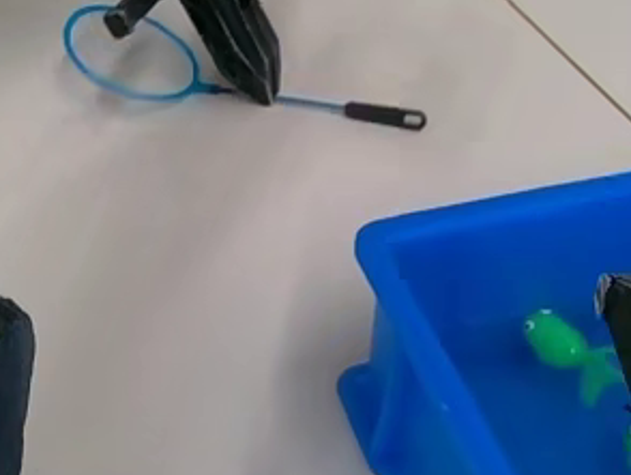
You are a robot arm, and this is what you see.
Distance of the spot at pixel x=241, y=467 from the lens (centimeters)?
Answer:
29.3
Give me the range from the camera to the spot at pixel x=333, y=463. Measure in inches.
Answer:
11.6
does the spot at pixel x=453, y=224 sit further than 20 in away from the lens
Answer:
no
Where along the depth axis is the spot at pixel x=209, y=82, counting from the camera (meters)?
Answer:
0.448
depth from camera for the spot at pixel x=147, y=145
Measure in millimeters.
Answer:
414
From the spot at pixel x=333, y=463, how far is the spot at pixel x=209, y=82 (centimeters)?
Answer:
23.1
